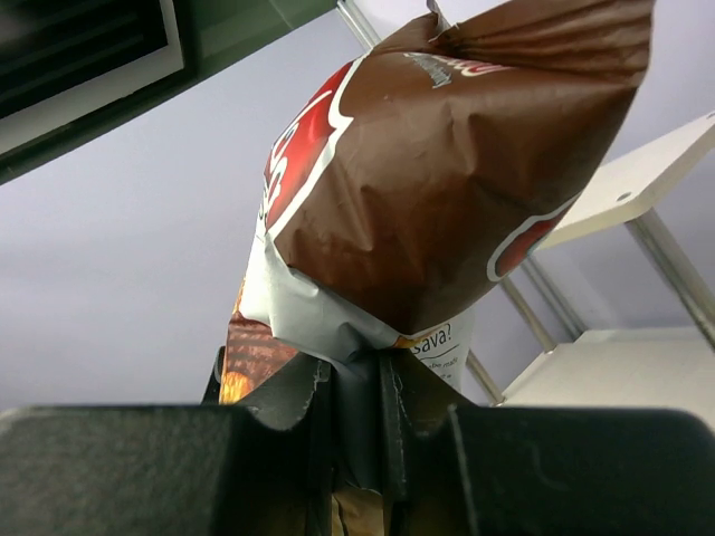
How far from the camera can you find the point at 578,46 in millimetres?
75

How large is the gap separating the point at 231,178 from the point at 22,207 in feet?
1.200

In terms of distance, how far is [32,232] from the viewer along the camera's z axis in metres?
0.767

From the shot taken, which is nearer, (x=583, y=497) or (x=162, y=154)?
(x=583, y=497)

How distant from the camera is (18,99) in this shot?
207.5cm

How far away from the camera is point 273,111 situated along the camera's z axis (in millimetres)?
916

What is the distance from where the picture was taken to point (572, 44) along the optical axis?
76 millimetres

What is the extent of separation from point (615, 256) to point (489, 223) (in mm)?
866

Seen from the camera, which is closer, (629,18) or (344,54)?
(629,18)

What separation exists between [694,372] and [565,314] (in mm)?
457

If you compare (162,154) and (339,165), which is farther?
(162,154)

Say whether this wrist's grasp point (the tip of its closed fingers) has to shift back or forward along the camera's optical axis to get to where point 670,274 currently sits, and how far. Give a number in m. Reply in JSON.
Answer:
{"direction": "forward", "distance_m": 0.218}

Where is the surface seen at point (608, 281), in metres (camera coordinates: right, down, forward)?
(0.495, 0.018, 0.872)

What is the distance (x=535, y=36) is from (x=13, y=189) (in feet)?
3.133

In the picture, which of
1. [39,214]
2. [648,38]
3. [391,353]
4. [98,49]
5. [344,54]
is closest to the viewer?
[648,38]

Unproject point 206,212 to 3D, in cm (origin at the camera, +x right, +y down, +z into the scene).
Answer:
(-30.3, -11.7, 85.0)

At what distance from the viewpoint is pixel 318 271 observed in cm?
9.3

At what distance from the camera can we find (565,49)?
77mm

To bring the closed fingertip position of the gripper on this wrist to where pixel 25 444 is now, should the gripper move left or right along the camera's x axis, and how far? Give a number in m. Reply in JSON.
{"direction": "left", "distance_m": 0.023}

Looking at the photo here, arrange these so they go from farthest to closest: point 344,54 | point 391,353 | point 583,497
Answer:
point 344,54
point 391,353
point 583,497

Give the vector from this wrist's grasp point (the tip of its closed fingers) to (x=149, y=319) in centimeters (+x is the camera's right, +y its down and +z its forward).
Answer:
(-38.7, 6.7, 64.5)

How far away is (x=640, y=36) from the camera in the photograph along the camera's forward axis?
7.0 centimetres

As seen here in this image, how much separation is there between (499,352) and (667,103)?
570mm

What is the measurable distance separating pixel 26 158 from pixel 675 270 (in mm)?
2668

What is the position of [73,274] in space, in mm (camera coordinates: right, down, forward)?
(-516, 2, 773)

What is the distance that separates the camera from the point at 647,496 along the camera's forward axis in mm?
30

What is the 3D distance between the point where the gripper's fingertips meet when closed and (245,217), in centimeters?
76.4
